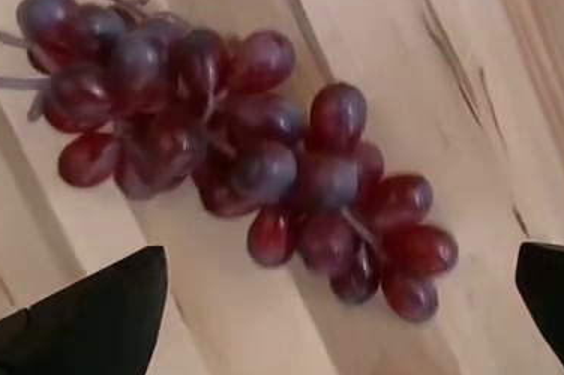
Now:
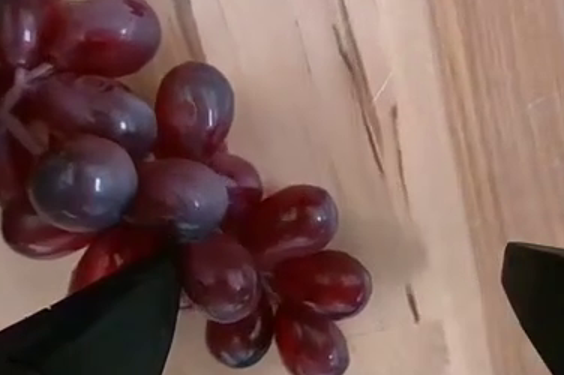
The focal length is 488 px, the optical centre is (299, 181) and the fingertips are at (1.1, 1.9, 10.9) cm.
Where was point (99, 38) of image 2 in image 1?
[258, 67]
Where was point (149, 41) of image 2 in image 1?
[289, 62]
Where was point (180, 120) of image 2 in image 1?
[329, 128]
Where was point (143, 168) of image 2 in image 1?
[301, 160]
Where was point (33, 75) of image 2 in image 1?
[217, 99]
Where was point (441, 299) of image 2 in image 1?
[544, 213]
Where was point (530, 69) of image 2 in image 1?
out of view
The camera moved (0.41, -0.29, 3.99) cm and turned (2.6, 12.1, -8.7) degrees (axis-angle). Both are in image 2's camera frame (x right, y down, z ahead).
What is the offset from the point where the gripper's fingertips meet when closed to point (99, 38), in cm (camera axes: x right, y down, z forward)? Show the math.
In image 1: (258, 67)
Lens distortion: small
Without the rotation = (258, 67) rotated by (-2.6, -12.1, 8.7) degrees = (169, 73)
Parallax in x = 169 − 99 = 70 px
Pixels from centre = 169 − 299 = -130 px
Depth = (focal length × move right − pixels from centre × move ahead) / parallax = (488 × 0.41 − (-130) × 3.99) / 70 = (200.08 − (-518.7)) / 70 = 718.78 / 70 = 10.3 cm
Right of the camera = (x − centre x) × depth / focal length = (99 − 299) × 10.3 / 488 = -4.2 cm
Down from the camera = (y − centre y) × depth / focal length = (38 − 181) × 10.3 / 488 = -3.0 cm
From the fingertips = (right, down, depth) − fingertips = (-4.2, -3.0, 10.3) − (1.1, 1.9, 10.9) = (-5.3, -4.9, -0.6) cm
Would the fingertips close on that exact spot? no
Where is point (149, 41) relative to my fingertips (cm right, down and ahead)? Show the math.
In image 1: (289, 62)
Lens distortion: small
Without the rotation = (289, 62) rotated by (-2.6, -12.1, 8.7) degrees = (202, 75)
Parallax in x = 202 − 149 = 53 px
Pixels from centre = 202 − 299 = -97 px
Depth = (focal length × move right − pixels from centre × move ahead) / parallax = (488 × 0.41 − (-97) × 3.99) / 53 = (200.08 − (-387.03)) / 53 = 587.11 / 53 = 11.1 cm
Right of the camera = (x − centre x) × depth / focal length = (149 − 299) × 11.1 / 488 = -3.4 cm
Down from the camera = (y − centre y) × depth / focal length = (41 − 181) × 11.1 / 488 = -3.2 cm
From the fingertips = (right, down, depth) − fingertips = (-3.4, -3.2, 11.1) − (1.1, 1.9, 10.9) = (-4.5, -5.1, 0.2) cm
Would the fingertips close on that exact spot? no
